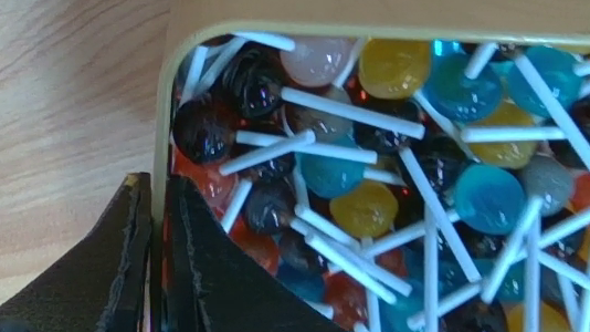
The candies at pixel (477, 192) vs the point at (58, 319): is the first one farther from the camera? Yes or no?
yes
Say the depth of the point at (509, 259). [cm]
Estimated at 16.0 centimetres.
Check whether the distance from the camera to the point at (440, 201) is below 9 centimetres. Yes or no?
no
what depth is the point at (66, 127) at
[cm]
16.3 centimetres, roughly.
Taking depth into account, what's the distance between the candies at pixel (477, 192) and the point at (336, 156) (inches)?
My estimate is 1.2 inches.
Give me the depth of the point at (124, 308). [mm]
The point at (124, 308) sits about 80 millimetres away.
